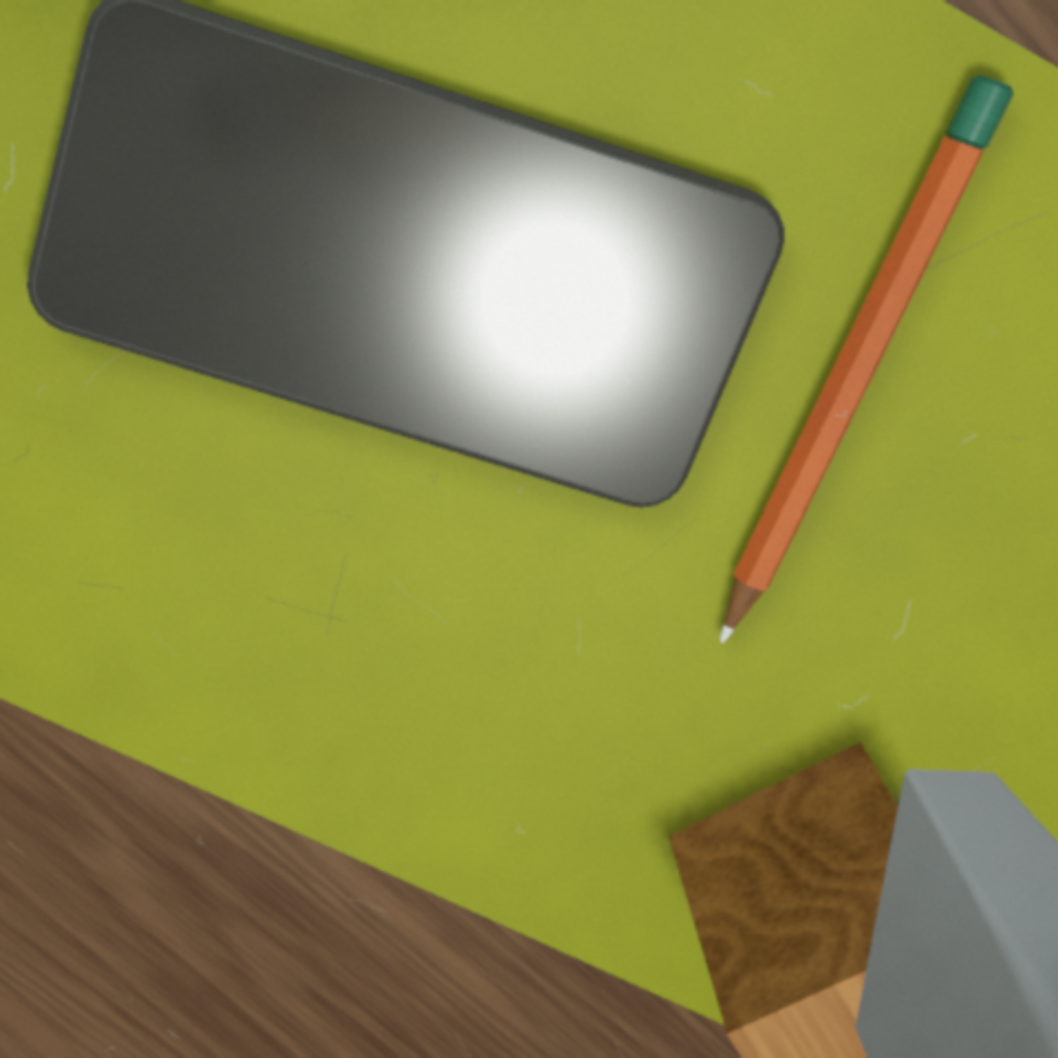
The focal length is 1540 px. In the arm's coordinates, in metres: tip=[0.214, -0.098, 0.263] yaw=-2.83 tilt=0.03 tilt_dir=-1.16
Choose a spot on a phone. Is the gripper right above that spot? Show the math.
Phone: pixel (395, 252)
Going straight down, the gripper lands at: (387, 264)
Gap right in the image ≈ 0.001 m
Gap up in the image ≈ 0.002 m
Image right, in the arm's axes = (cos(yaw), sin(yaw)) = (cos(-2.83), sin(-2.83)) = (-0.952, -0.307)
Image up, in the arm's axes = (-sin(yaw), cos(yaw)) = (0.307, -0.952)
Move = gap right × image right + gap up × image up = 0.001 × (-0.952, -0.307) + 0.002 × (0.307, -0.952) = (0.000, -0.002) m
Goal = tip + move = (0.214, -0.098) + (0.000, -0.002) = (0.214, -0.100) m
Distance to move = √(0.000² + (-0.002)²) = 0.002 m
Lined up (within 0.02 m)? 0.002 < 0.02, so yes
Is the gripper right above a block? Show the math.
Block: pixel (792, 904)
Going straight down, the gripper lands at: (387, 264)
Gap right in the image ≈ 0.087 m
Gap up in the image ≈ -0.122 m
Image right, in the arm's axes = (cos(yaw), sin(yaw)) = (cos(-2.83), sin(-2.83)) = (-0.952, -0.307)
Image up, in the arm's axes = (-sin(yaw), cos(yaw)) = (0.307, -0.952)
Move = gap right × image right + gap up × image up = 0.087 × (-0.952, -0.307) + (-0.122) × (0.307, -0.952) = (-0.120, 0.089) m
Goal = tip + move = (0.214, -0.098) + (-0.120, 0.089) = (0.094, -0.009) m
Distance to move = √((-0.120)² + 0.089²) = 0.149 m
Lined up (within 0.02 m)? 0.149 ≥ 0.02, so no
